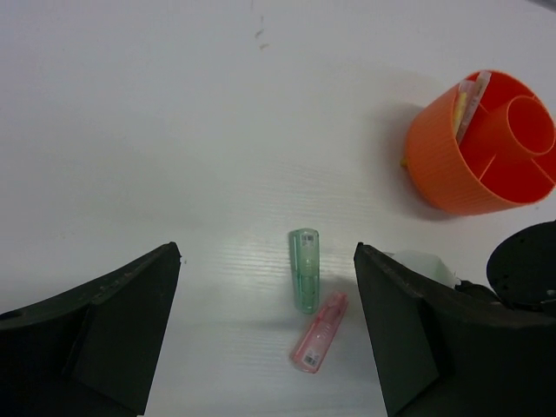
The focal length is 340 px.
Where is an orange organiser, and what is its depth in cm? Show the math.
Pixel: (443, 165)
Endpoints: (479, 71), (479, 214)
Size in the image = 214 - 71 = 143 px
True size: about 14.4 cm
Distance from the camera = focal length * true size / size in the image = 340 * 14.4 / 143 = 34.2 cm
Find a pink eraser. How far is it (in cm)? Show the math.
Pixel: (319, 332)
Endpoints: (300, 369), (338, 293)
Size in the image = sqrt((338 - 300)^2 + (369 - 293)^2) = 85 px
True size: about 8.2 cm
Distance from the camera = focal length * true size / size in the image = 340 * 8.2 / 85 = 32.8 cm
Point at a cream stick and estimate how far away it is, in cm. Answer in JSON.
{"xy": [459, 109], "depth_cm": 34.3}
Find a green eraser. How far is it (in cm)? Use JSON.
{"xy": [305, 269], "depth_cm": 33.8}
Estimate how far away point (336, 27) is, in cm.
43.2
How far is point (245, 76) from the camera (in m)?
0.38
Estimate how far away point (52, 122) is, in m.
0.31
